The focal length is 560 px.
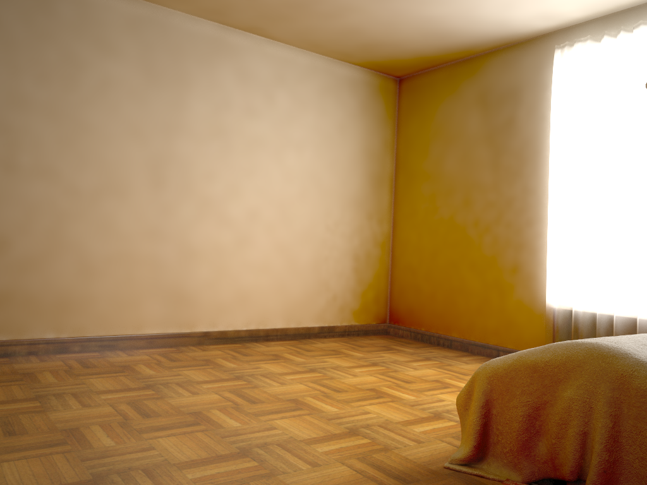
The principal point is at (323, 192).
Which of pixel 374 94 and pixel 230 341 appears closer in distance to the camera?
pixel 230 341

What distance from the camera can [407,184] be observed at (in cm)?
524

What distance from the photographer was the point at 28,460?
187 centimetres

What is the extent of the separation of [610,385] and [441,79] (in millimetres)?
3711

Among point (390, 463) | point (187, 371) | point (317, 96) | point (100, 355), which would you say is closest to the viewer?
point (390, 463)

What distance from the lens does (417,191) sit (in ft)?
16.8

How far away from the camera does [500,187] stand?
4406mm

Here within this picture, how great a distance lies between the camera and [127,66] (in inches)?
155

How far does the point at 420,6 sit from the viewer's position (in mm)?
3880

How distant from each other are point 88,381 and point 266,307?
175cm

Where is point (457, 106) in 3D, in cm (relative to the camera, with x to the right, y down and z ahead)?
(117, -75, 485)

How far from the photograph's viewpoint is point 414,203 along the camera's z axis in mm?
5146

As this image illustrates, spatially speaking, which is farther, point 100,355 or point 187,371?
point 100,355

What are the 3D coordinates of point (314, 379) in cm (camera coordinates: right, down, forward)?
(-5, 109, 325)

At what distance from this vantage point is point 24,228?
3511 mm

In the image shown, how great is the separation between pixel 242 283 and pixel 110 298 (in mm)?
1006

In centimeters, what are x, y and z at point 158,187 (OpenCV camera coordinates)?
(-119, -4, 403)

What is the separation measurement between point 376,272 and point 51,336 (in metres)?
2.79

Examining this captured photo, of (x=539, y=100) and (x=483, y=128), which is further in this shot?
(x=483, y=128)

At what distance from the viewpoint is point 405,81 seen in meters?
5.42

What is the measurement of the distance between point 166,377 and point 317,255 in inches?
77.7

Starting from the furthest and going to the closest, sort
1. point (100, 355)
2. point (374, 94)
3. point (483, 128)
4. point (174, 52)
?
1. point (374, 94)
2. point (483, 128)
3. point (174, 52)
4. point (100, 355)

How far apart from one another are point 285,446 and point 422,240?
3113 mm
